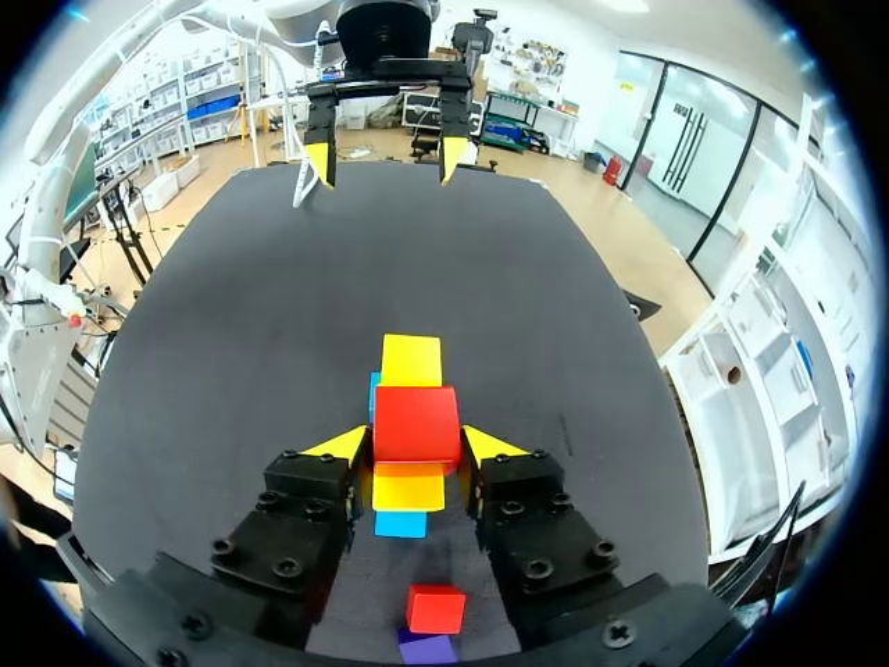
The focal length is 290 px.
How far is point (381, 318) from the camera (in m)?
0.278
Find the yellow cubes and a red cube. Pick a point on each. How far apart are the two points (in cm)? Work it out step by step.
Yellow cubes: at (411, 359), depth ≈ 15.0 cm
Red cube: at (414, 424), depth ≈ 10.4 cm
Offset in the image plane ≈ 1.9 cm
Depth offset = 15.0 − 10.4 = 4.6 cm
Distance = √(offset in the image plane² + depth offset²) = √(1.9² + 4.6²) = 5.0 cm
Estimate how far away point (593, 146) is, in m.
3.685
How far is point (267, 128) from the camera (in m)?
3.053
